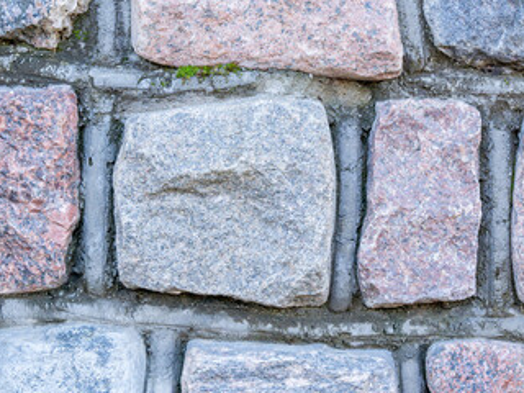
Could you tell me whether the light gray stone at 228,202 would fit into a gap 92mm wide?
No
Am I right that the pink granite stone at 421,203 is wider than 50mm?
Yes
What's the biggest dimension of the pink granite stone at 421,203?
Around 178mm
At what distance from the camera does the light gray stone at 228,202 appear?
Around 1013mm
